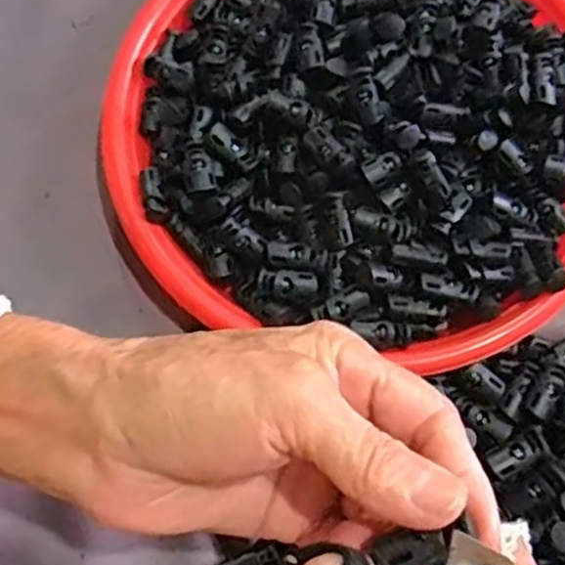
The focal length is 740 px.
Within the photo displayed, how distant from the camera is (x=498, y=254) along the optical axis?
0.330 m

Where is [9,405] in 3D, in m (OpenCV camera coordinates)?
(-0.079, 0.035, 0.225)

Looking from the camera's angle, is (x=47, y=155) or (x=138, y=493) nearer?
(x=138, y=493)

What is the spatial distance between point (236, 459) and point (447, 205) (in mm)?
189

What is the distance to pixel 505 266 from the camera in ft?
1.112

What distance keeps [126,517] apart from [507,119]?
0.830 ft

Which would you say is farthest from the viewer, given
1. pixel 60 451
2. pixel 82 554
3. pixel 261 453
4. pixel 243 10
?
pixel 243 10

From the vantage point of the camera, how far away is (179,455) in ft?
0.666

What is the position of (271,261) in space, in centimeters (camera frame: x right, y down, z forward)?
(-0.5, -1.0, 33.9)

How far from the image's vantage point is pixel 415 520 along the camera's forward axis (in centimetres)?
19.6

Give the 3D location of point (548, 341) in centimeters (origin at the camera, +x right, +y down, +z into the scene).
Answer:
(12.5, 2.8, 34.0)

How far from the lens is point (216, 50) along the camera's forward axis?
37.4 centimetres

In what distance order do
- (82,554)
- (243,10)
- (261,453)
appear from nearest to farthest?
(261,453), (82,554), (243,10)

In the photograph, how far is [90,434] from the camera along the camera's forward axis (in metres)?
0.211

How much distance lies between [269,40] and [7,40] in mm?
147

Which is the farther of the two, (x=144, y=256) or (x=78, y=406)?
(x=144, y=256)

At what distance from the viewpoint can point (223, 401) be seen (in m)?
0.199

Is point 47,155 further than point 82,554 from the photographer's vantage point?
Yes

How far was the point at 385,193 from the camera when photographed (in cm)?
34.4

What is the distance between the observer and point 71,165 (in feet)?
1.286

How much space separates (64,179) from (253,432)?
23.9cm

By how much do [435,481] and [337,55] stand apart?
0.237 m

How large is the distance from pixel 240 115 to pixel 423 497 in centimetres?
21.9
